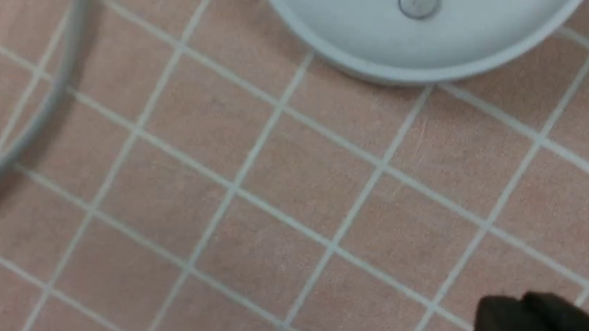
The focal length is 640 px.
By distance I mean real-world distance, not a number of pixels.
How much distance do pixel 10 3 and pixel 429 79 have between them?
17.3cm

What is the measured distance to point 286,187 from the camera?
269 millimetres

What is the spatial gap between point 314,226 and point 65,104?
11.6 centimetres

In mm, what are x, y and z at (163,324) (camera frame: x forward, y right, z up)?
(276, -56, -69)

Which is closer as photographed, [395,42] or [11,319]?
[395,42]

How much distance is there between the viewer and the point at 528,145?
0.868 feet

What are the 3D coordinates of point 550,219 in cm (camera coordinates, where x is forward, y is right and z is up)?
(26.7, 10.4, -2.2)

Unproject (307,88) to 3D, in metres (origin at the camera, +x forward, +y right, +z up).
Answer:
(0.265, 0.005, 0.032)

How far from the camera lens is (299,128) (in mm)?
266

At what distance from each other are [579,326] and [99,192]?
210 millimetres

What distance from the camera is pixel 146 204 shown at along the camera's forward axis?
0.892ft

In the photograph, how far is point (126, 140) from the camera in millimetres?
269

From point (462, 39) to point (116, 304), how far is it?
177mm

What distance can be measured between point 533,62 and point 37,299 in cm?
22.9

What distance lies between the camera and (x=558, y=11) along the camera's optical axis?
23.3 cm

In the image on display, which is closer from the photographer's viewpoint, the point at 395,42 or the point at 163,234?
the point at 395,42

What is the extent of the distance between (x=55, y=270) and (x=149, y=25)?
113 mm

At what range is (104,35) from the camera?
265mm

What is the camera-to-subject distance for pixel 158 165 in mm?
270

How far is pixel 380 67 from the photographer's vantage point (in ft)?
0.78
